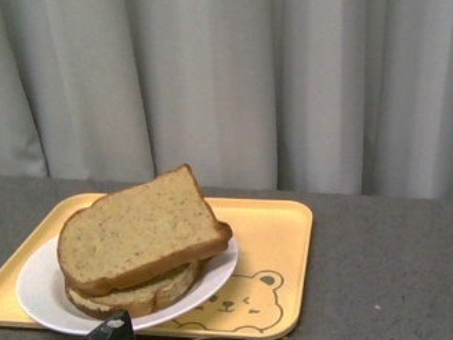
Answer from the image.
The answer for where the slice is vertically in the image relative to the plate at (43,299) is up.
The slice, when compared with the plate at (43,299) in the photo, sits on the right.
